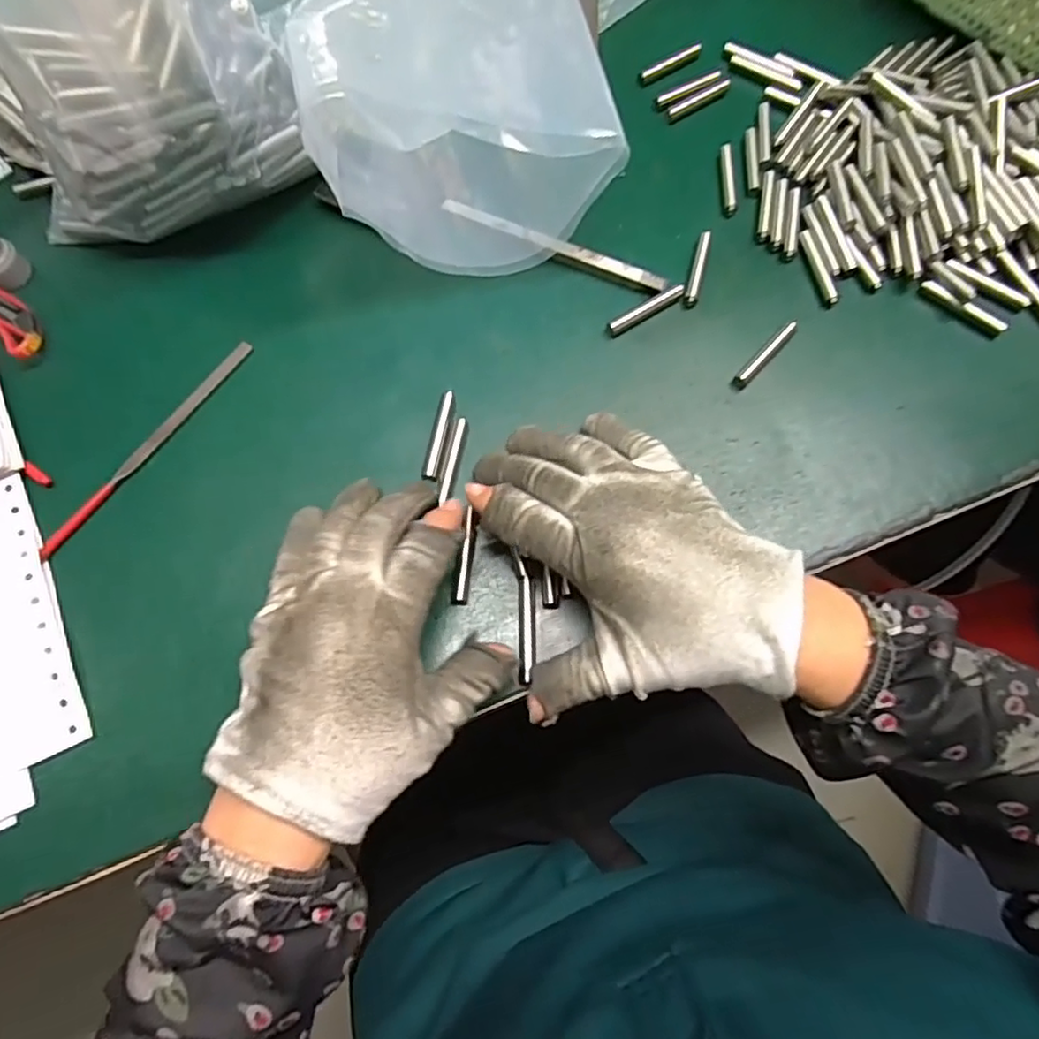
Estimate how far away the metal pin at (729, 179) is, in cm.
37.2
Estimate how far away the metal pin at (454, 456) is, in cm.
31.6
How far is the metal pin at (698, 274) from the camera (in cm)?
35.6
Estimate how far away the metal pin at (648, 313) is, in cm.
34.5
